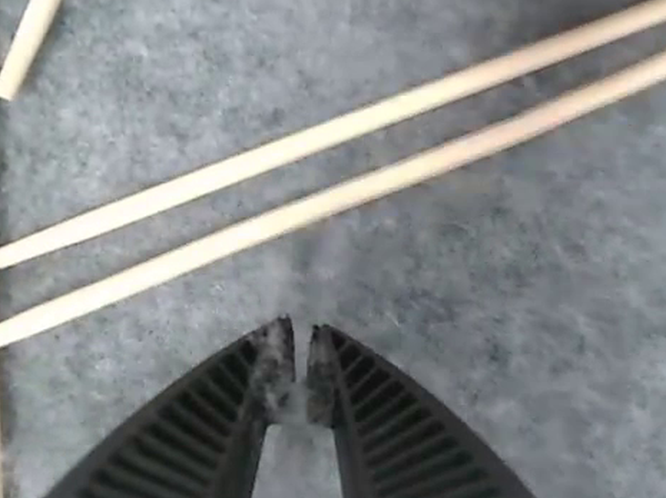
Input: How distant is the surface at (x=375, y=254) from the surface at (x=311, y=99)?
Output: 40 millimeters
Input: Can you tell how much farther the camera is from the surface at (x=348, y=266) than from the surface at (x=284, y=335)?
Output: 28 millimeters
Input: What's the distance from my viewpoint to the surface at (x=311, y=99)?
Output: 153 millimeters
Input: I want to know how far the surface at (x=375, y=254) is from the camera.
Output: 152 millimeters
Input: Along the viewing direction, how far away is the surface at (x=285, y=133)?
Output: 153 millimeters
Input: the depth at the surface at (x=423, y=110)?
Output: 151 millimeters
